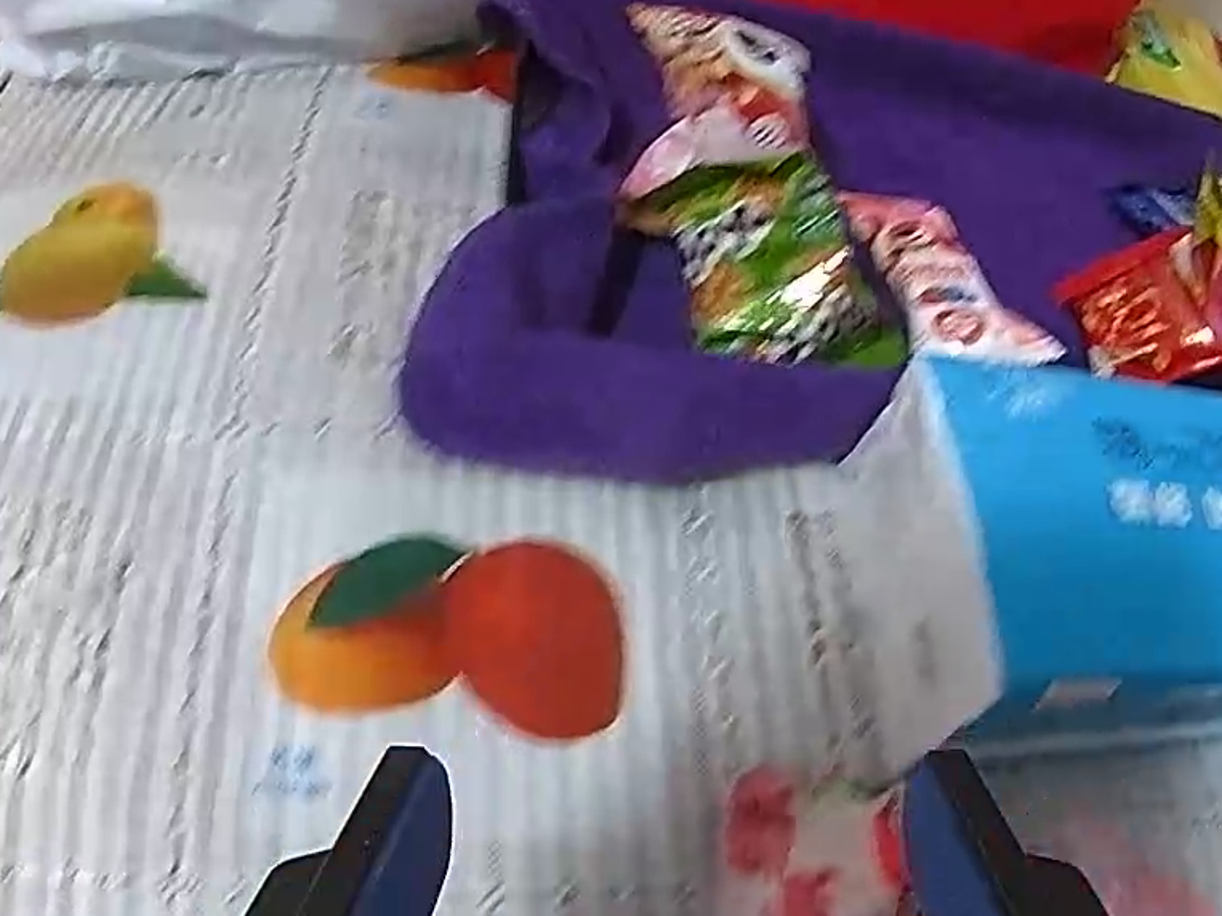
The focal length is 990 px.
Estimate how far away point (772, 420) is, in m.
0.24
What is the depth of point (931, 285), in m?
0.27
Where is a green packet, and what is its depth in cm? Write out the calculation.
Position in the image: (777, 284)
Edges: (692, 319), (848, 242)
Apparent size = √((848 − 692)² + (319 − 242)²) = 174 px
True size ≈ 4.7 cm
Distance = focal length × true size / apparent size = 990 × 4.7 / 174 = 26.7 cm
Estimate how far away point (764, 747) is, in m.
0.22
